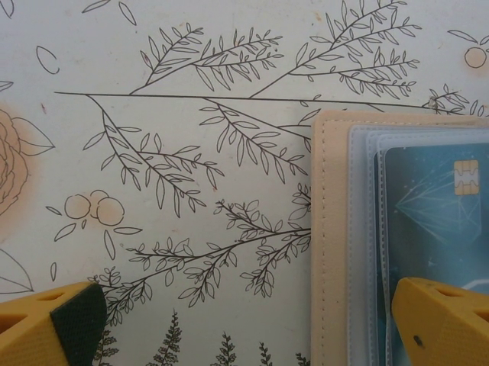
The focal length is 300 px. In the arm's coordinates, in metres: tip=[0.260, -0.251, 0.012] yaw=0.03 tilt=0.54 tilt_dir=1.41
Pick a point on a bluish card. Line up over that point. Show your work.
Bluish card: pixel (437, 184)
Spot straight below the gripper: (245, 289)
Offset right in the image ≈ 0.058 m
Offset up in the image ≈ 0.032 m
Image right, in the arm's axes = (cos(yaw), sin(yaw)) = (cos(0.03), sin(0.03)) = (1.000, 0.030)
Image up, in the arm's axes = (-sin(yaw), cos(yaw)) = (-0.030, 1.000)
Move = offset right · image right + offset up · image up = 0.058 · (1.000, 0.030) + 0.032 · (-0.030, 1.000) = (0.057, 0.034) m
Target = tip + move = (0.260, -0.251) + (0.057, 0.034) = (0.317, -0.217) m
Distance to move = √(0.057² + 0.034²) = 0.066 m
Lined up to begin with (within 0.02 m)? 0.066 ≥ 0.02, so no
